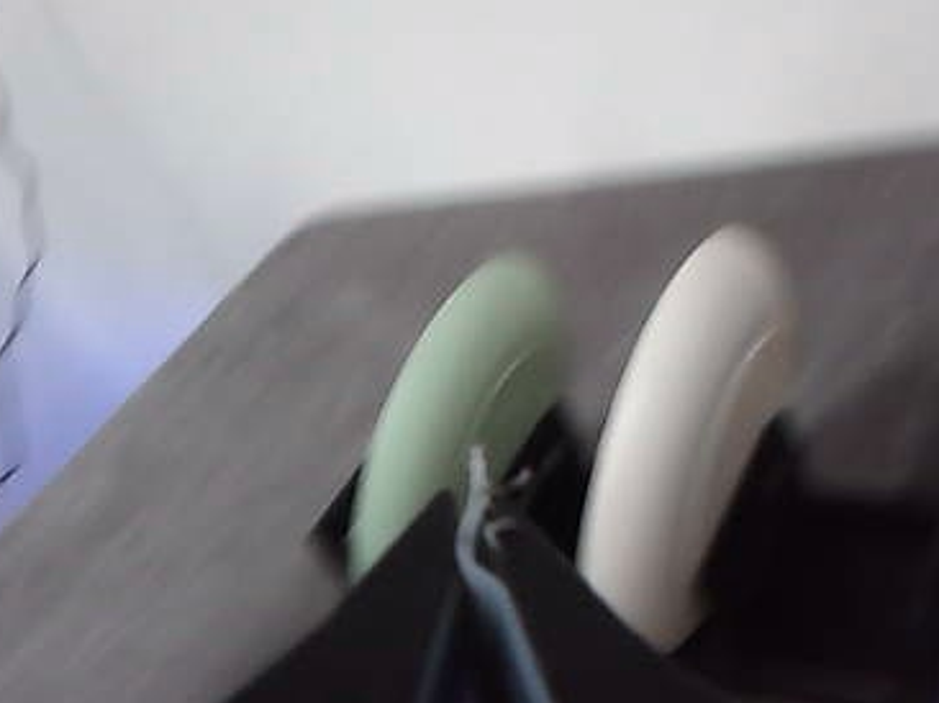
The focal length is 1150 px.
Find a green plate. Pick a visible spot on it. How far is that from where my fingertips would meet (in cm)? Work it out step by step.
Where the fingertips would meet: pixel (473, 519), depth ≈ 13.4 cm
Green plate: pixel (457, 383), depth ≈ 52.6 cm
Ahead = object depth − fingertip depth = 52.6 − 13.4 = 39.2 cm
Right of the fingertips ≈ -0.8 cm
Down from the fingertips ≈ 1.4 cm
Total distance = √(ahead² + right² + down²) = √(39.2² + (-0.8)² + 1.4²) = 39.2 cm
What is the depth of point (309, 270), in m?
1.11
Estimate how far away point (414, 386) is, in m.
0.52
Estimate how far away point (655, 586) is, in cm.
44.7
